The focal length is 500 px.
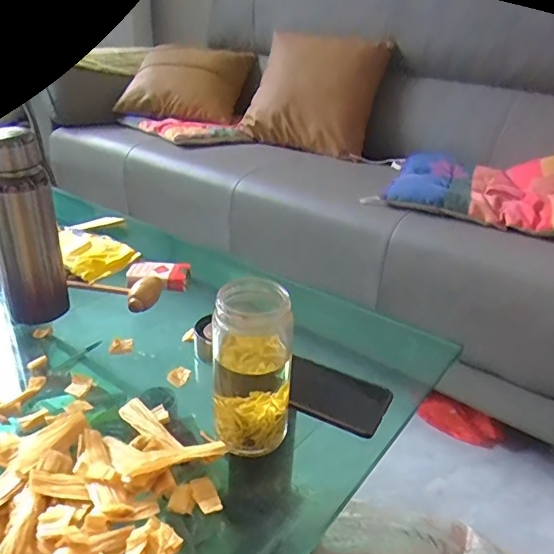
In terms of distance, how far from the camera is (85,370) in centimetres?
99.5

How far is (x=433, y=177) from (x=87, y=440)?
3.052 feet

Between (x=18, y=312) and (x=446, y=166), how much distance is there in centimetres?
91.5

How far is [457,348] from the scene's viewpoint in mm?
655

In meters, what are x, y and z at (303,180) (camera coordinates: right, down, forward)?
(0.065, -0.239, 1.243)

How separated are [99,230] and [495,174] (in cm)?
85.8

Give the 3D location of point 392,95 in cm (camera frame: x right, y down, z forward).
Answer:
(29.7, -46.6, 129.5)

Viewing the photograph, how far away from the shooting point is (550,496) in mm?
1004

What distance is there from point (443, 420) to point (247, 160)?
0.78 m

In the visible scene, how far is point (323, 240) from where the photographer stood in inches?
42.00

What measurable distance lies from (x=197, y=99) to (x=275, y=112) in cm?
23.7

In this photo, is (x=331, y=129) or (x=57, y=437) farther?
(x=331, y=129)

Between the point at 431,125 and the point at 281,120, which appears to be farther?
the point at 281,120

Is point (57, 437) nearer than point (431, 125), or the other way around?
point (57, 437)

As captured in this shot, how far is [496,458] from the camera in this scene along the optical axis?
1.07 metres

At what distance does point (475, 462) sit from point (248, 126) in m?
1.02

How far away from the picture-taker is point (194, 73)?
4.576ft

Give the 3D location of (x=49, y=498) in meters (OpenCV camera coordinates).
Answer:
(-0.179, 0.174, 0.396)

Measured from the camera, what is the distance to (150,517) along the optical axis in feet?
1.30

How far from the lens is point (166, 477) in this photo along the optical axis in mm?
427

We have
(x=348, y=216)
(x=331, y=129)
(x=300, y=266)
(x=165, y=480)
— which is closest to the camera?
(x=165, y=480)

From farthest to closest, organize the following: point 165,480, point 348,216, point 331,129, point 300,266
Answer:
point 331,129 > point 300,266 > point 348,216 > point 165,480

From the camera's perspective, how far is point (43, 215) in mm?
598
